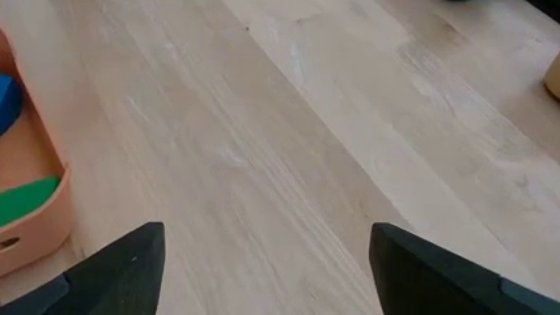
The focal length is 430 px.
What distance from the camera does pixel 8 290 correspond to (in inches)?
8.20

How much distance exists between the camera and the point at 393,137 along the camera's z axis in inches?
12.79

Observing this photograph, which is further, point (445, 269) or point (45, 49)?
point (45, 49)

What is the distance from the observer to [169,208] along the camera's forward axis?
25.6 cm

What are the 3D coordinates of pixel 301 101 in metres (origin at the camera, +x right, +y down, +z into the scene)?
(0.015, -0.043, 0.330)

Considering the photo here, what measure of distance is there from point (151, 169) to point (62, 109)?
0.082 meters

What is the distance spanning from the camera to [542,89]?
39.1cm

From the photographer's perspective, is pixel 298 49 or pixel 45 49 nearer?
pixel 45 49

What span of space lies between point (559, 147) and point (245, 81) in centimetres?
24.5

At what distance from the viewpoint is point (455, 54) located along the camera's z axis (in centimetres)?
39.9

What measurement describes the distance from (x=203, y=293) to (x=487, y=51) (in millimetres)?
337

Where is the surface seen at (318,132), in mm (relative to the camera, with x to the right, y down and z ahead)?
(27, -18, 315)

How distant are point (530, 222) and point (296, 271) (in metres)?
0.167

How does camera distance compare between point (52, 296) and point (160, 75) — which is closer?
point (52, 296)

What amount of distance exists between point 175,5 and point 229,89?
0.367 feet

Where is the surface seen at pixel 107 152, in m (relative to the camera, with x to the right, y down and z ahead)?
(-0.114, -0.003, 0.271)

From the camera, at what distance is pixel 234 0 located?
0.392 meters

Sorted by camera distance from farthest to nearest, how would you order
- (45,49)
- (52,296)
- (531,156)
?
(531,156) → (45,49) → (52,296)

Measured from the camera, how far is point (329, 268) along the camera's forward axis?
0.253 meters

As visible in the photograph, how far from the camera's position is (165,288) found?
0.227m

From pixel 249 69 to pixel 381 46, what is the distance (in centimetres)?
12.5

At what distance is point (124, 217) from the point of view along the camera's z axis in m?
0.246

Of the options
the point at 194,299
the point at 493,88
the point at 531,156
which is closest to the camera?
the point at 194,299
